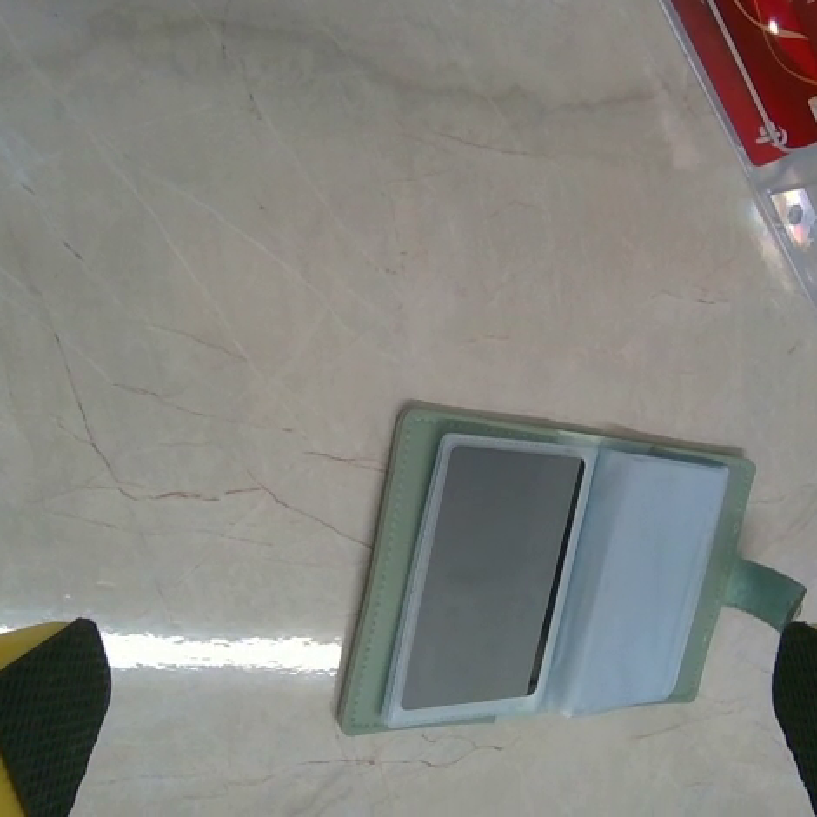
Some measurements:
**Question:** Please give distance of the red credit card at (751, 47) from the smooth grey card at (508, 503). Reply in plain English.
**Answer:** Around 6.6 in.

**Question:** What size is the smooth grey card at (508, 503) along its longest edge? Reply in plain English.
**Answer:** I'd say 3.3 in.

